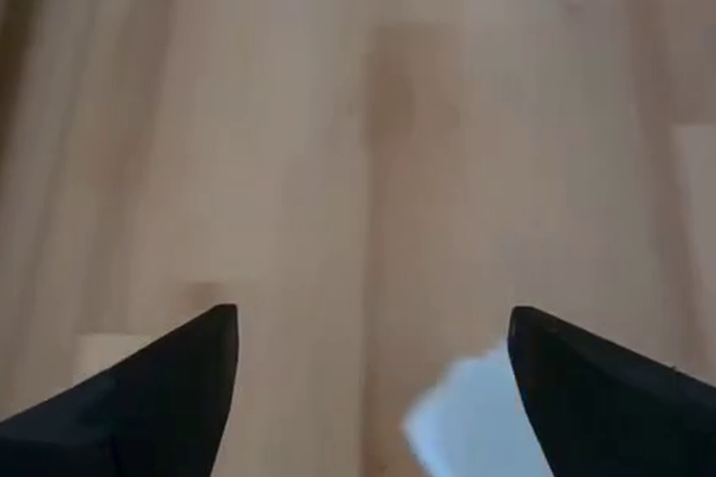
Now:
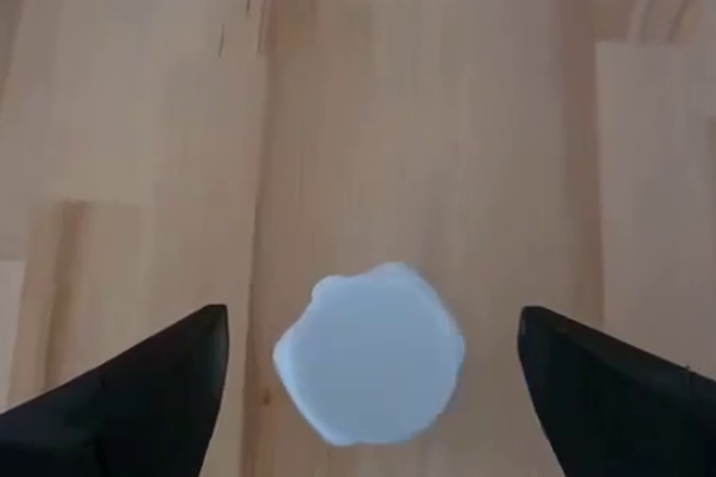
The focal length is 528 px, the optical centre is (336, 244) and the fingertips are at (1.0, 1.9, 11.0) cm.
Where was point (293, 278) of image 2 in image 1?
[404, 353]
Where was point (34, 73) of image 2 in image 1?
[169, 168]
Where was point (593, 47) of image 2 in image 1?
[672, 130]
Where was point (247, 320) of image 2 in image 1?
[364, 392]
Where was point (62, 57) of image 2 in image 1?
[192, 154]
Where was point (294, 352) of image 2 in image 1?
[433, 423]
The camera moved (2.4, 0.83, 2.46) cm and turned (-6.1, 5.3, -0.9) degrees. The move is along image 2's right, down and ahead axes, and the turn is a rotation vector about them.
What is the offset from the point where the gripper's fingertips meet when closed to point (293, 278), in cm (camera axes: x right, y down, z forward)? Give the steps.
In image 1: (404, 353)
Lens distortion: small
Without the rotation = (404, 353) rotated by (6.1, -5.3, 0.9) degrees = (353, 295)
Shift in x = 353 - 293 = 60 px
Pixels from centre = 353 - 336 = 17 px
Depth = (focal length * move right - pixels from centre * move ahead) / shift = (528 * 2.4 - 17 * 2.46) / 60 = (1267.2 - 41.82) / 60 = 1225.38 / 60 = 20.4 cm
Right of the camera = (x - centre x) * depth / focal length = (293 - 336) * 20.4 / 528 = -1.7 cm
Down from the camera = (y - centre y) * depth / focal length = (278 - 244) * 20.4 / 528 = 1.3 cm
From the fingertips = (right, down, depth) - fingertips = (-1.7, 1.3, 20.4) - (1.0, 1.9, 11.0) = (-2.7, -0.6, 9.4) cm
Would closing now pinch that exact spot? no
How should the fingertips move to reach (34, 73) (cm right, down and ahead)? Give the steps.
In image 1: (169, 168)
Lens distortion: small
Without the rotation = (169, 168) rotated by (6.1, -5.3, 0.9) degrees = (111, 103)
Shift in x = 111 - 34 = 77 px
Pixels from centre = 111 - 336 = -225 px
Depth = (focal length * move right - pixels from centre * move ahead) / shift = (528 * 2.4 - (-225) * 2.46) / 77 = (1267.2 - (-553.5)) / 77 = 1820.7 / 77 = 23.6 cm
Right of the camera = (x - centre x) * depth / focal length = (34 - 336) * 23.6 / 528 = -13.5 cm
Down from the camera = (y - centre y) * depth / focal length = (73 - 244) * 23.6 / 528 = -7.6 cm
From the fingertips = (right, down, depth) - fingertips = (-13.5, -7.6, 23.6) - (1.0, 1.9, 11.0) = (-14.5, -9.5, 12.6) cm
Would closing now pinch that exact spot? no
